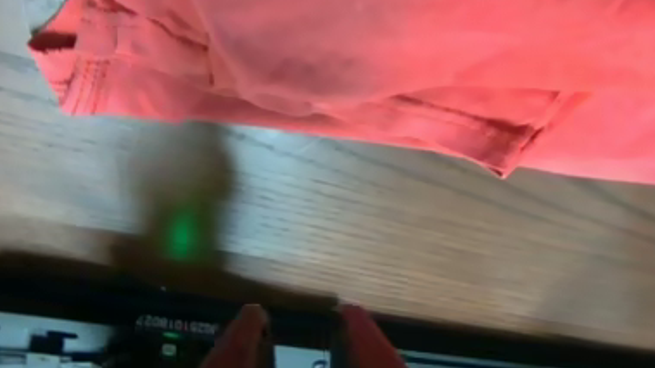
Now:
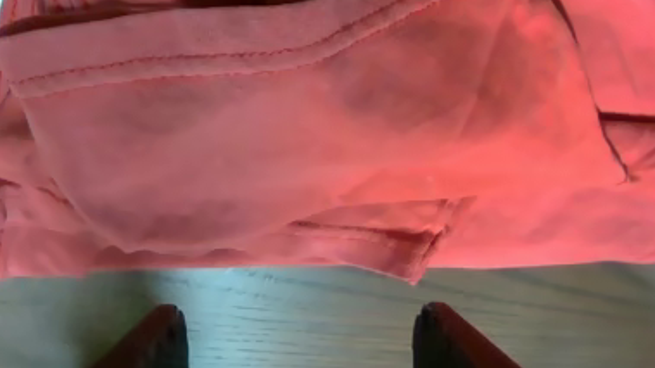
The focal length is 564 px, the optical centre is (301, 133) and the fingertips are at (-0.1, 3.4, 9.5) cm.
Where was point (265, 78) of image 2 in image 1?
out of view
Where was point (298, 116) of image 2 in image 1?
out of view
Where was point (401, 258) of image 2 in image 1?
[499, 148]
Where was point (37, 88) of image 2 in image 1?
out of view
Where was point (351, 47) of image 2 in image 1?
out of view
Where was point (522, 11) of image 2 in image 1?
out of view
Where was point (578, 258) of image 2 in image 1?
out of view
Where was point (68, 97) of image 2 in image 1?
out of view
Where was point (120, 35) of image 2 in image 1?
out of view
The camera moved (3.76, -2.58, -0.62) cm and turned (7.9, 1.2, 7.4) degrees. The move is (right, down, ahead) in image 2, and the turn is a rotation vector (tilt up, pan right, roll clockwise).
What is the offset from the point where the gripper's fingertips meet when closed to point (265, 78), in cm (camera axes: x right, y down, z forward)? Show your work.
In image 1: out of view, so can't triangulate
Estimated depth ≈ 17.7 cm
Right of the camera = (x − centre x) × depth / focal length = (265 − 301) × 17.7 / 564 = -1.1 cm
Down from the camera = (y − centre y) × depth / focal length = (78 − 133) × 17.7 / 564 = -1.7 cm
From the fingertips = (right, down, depth) − fingertips = (-1.1, -1.7, 17.7) − (-0.1, 3.4, 9.5) = (-1.0, -5.1, 8.2) cm
Would closing now pinch that exact spot? no
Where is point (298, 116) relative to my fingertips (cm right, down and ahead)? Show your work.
In image 1: out of view, so can't triangulate
Estimated depth ≈ 18.4 cm
Right of the camera = (x − centre x) × depth / focal length = (298 − 301) × 18.4 / 564 = -0.1 cm
Down from the camera = (y − centre y) × depth / focal length = (116 − 133) × 18.4 / 564 = -0.6 cm
From the fingertips = (right, down, depth) − fingertips = (-0.1, -0.6, 18.4) − (-0.1, 3.4, 9.5) = (0.0, -4.0, 8.9) cm
Would closing now pinch that exact spot? no
